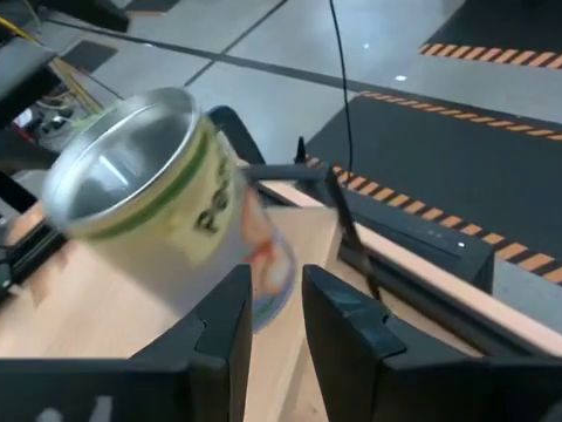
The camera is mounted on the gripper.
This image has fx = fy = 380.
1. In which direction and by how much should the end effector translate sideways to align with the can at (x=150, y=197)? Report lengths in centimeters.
Something like 4.0 centimeters left.
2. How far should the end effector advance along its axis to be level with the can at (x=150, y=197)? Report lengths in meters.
0.016 meters more.
